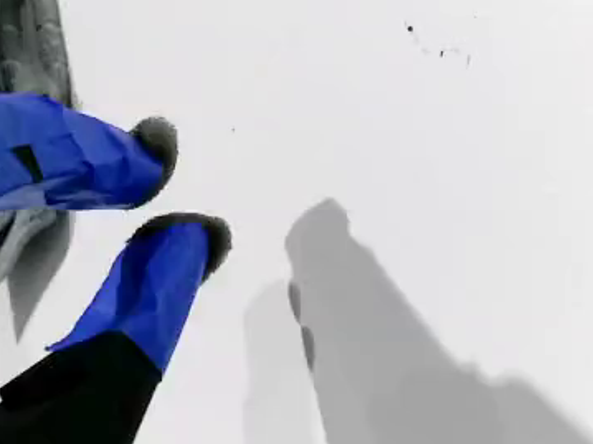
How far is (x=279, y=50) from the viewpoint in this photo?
0.171 metres

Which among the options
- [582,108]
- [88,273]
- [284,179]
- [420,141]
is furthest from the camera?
[88,273]

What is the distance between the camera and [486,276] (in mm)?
118

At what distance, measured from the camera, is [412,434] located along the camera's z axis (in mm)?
128

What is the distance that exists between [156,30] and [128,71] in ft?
0.075

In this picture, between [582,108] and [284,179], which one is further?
[284,179]

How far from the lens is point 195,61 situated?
0.205m

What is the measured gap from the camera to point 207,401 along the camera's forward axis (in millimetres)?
183

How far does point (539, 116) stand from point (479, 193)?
0.015 m

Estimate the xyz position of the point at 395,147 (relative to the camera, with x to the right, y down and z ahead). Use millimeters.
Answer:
(18, -14, 136)

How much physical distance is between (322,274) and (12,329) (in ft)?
0.726

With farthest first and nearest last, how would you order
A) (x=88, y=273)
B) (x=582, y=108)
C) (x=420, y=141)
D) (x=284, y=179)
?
(x=88, y=273) → (x=284, y=179) → (x=420, y=141) → (x=582, y=108)

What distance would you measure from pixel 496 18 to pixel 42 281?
234mm

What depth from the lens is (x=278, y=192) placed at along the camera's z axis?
166mm

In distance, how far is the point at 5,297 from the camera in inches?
13.47

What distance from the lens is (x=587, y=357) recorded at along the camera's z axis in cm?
10.4

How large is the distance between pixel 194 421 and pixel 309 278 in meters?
0.057

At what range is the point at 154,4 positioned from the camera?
0.235 meters

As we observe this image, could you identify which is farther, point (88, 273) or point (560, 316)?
point (88, 273)

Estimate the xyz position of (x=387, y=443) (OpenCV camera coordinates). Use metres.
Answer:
(0.015, 0.038, 0.133)

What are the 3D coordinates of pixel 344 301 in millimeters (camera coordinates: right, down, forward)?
(9, 15, 144)

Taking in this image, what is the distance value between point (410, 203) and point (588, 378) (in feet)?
0.136

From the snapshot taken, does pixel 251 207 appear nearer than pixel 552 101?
No
